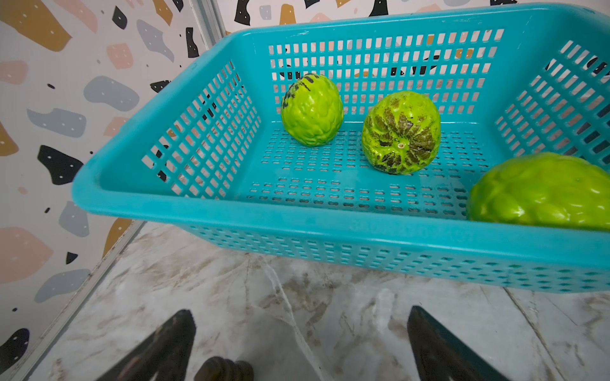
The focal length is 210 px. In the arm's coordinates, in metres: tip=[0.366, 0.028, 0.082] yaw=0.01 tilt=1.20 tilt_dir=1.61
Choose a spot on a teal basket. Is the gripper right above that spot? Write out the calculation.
Teal basket: at (264, 221)
Where the gripper would land: (311, 349)
Offset right in the image ≈ -0.013 m
Offset up in the image ≈ 0.026 m
Image right, in the arm's axes = (cos(yaw), sin(yaw)) = (cos(0.01), sin(0.01)) = (1.000, 0.010)
Image up, in the arm's axes = (-sin(yaw), cos(yaw)) = (-0.010, 1.000)
Move = offset right × image right + offset up × image up = -0.013 × (1.000, 0.010) + 0.026 × (-0.010, 1.000) = (-0.013, 0.026) m
Target = tip + move = (0.366, 0.028) + (-0.013, 0.026) = (0.353, 0.054) m
Distance to move = √((-0.013)² + 0.026²) = 0.029 m
Lined up (within 0.02 m)? 0.029 ≥ 0.02, so no
